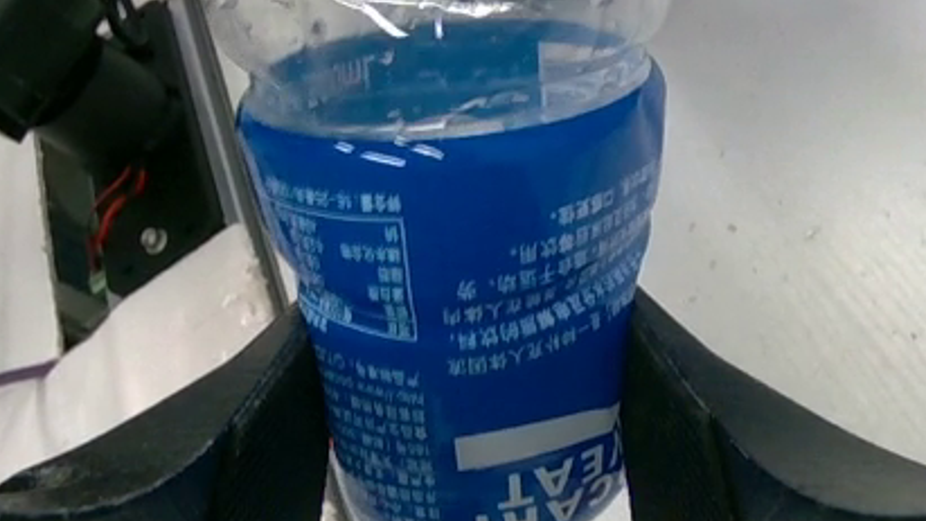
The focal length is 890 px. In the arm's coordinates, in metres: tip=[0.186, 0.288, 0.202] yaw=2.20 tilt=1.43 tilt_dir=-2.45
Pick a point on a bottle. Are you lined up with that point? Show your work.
Bottle: pixel (451, 116)
Spot straight below the gripper: (478, 283)
Error right in the picture ≈ 0.020 m (measured in the arm's xy plane; from this camera angle, the point appears left of the landing spot)
Error up in the picture ≈ -0.002 m
Picture right, in the arm's axes = (cos(yaw), sin(yaw)) = (cos(2.20), sin(2.20)) = (-0.589, 0.808)
Picture up, in the arm's axes = (-sin(yaw), cos(yaw)) = (-0.808, -0.589)
Move = error right * picture right + error up * picture up = 0.020 * (-0.589, 0.808) + (-0.002) * (-0.808, -0.589) = (-0.010, 0.017) m
New position = tip + move = (0.186, 0.288) + (-0.010, 0.017) = (0.176, 0.305) m
Length of the move = sqrt((-0.010)^2 + 0.017^2) = 0.01972 m
Lined up (within 0.02 m)? 0.01972 < 0.02, so yes
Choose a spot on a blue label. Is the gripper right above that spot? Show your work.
Blue label: pixel (465, 265)
Spot straight below the gripper: (478, 283)
Error right in the picture ≈ 0.016 m
Error up in the picture ≈ -0.015 m (measured in the arm's xy plane; from this camera angle, the point appears above the landing spot)
Picture right, in the arm's axes = (cos(yaw), sin(yaw)) = (cos(2.20), sin(2.20)) = (-0.589, 0.808)
Picture up, in the arm's axes = (-sin(yaw), cos(yaw)) = (-0.808, -0.589)
Move = error right * picture right + error up * picture up = 0.016 * (-0.589, 0.808) + (-0.015) * (-0.808, -0.589) = (0.003, 0.022) m
New position = tip + move = (0.186, 0.288) + (0.003, 0.022) = (0.189, 0.310) m
Length of the move = sqrt(0.003^2 + 0.022^2) = 0.022 m
Lined up (within 0.02 m)? 0.022 >= 0.02, so no
